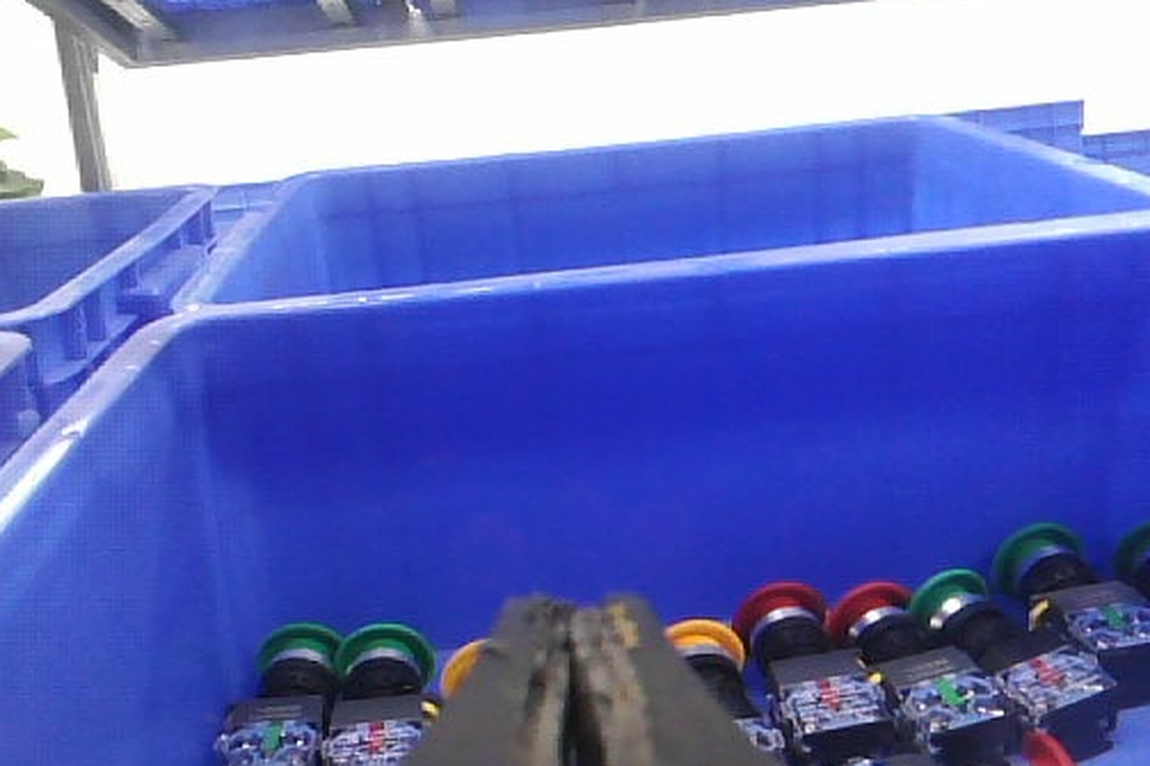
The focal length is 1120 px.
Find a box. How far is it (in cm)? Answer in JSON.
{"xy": [876, 181], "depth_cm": 74.9}
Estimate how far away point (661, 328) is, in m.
0.431
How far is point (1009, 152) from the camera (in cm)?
63.7
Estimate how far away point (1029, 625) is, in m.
0.441
